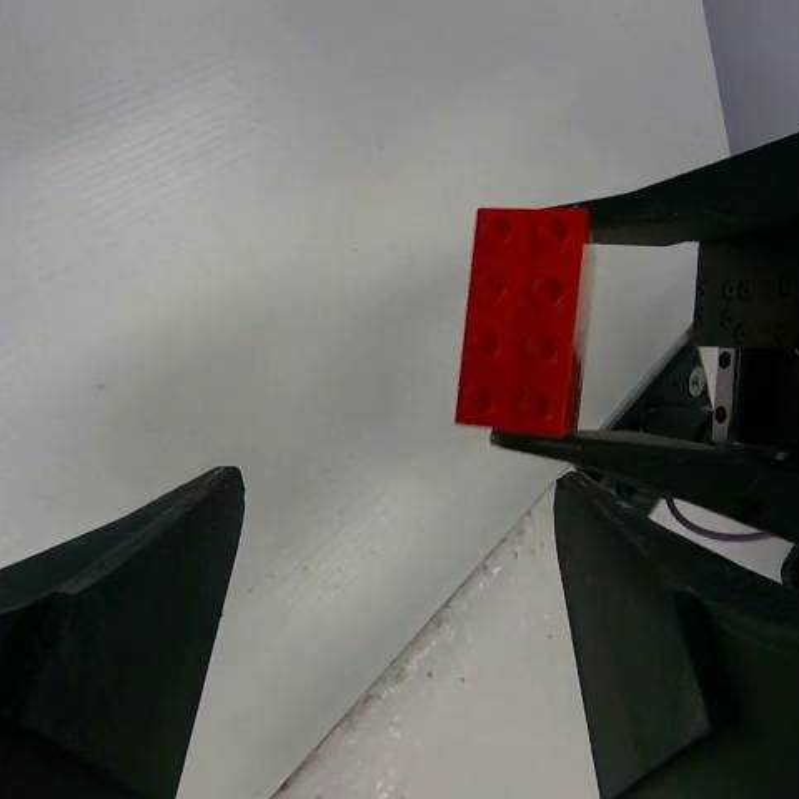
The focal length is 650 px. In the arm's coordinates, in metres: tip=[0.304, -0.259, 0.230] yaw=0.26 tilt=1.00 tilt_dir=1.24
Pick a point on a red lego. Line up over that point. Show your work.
Red lego: pixel (526, 320)
Where the gripper would land: (119, 406)
Error right in the picture ≈ 0.053 m
Error up in the picture ≈ 0.038 m
Picture right, in the arm's axes = (cos(yaw), sin(yaw)) = (cos(0.26), sin(0.26)) = (0.966, 0.257)
Picture up, in the arm's axes = (-sin(yaw), cos(yaw)) = (-0.257, 0.966)
Move = error right · picture right + error up · picture up = 0.053 · (0.966, 0.257) + 0.038 · (-0.257, 0.966) = (0.041, 0.050) m
Target = tip + move = (0.304, -0.259) + (0.041, 0.050) = (0.345, -0.209) m
Length of the move = √(0.041² + 0.050²) = 0.065 m
Lined up to begin with (within 0.02 m)? 0.065 ≥ 0.02, so no
